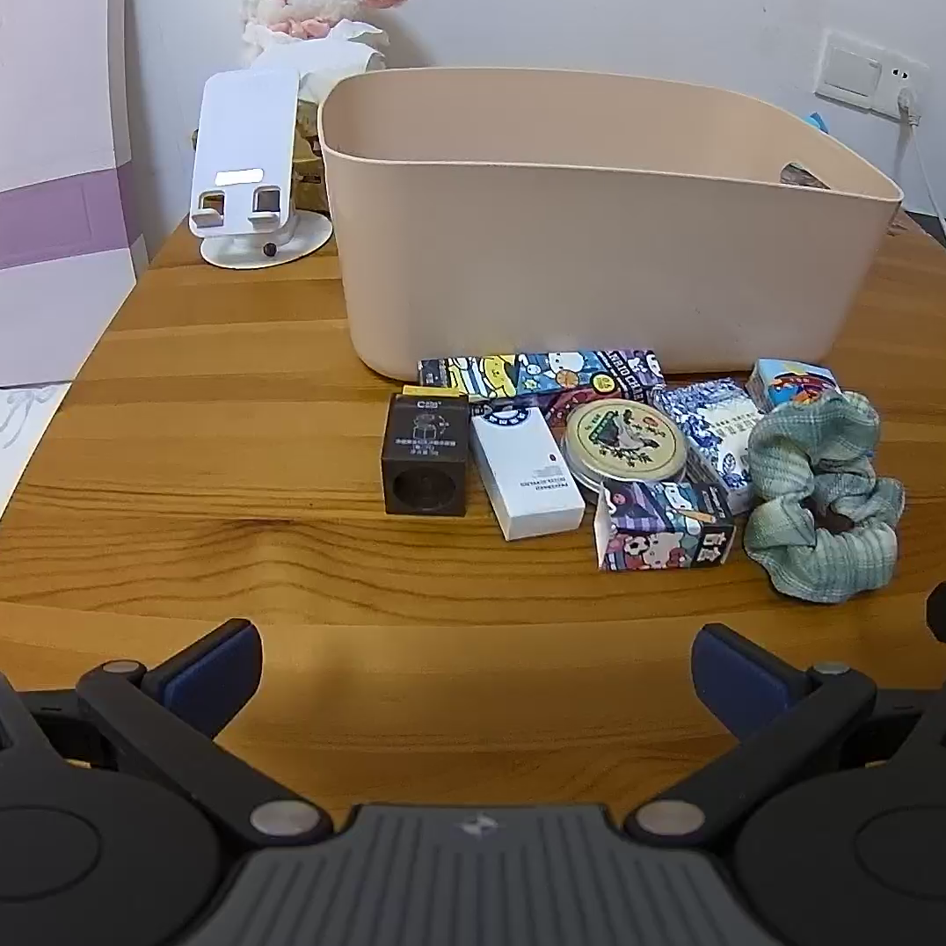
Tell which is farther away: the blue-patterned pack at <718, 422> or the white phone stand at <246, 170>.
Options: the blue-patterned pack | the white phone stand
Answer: the white phone stand
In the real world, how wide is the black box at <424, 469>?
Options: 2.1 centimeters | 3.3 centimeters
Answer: 3.3 centimeters
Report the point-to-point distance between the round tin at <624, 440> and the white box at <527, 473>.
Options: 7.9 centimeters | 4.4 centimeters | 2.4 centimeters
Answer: 4.4 centimeters
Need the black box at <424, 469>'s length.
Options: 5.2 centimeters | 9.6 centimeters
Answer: 5.2 centimeters
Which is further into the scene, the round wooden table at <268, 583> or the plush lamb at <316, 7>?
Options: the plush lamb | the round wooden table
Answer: the plush lamb
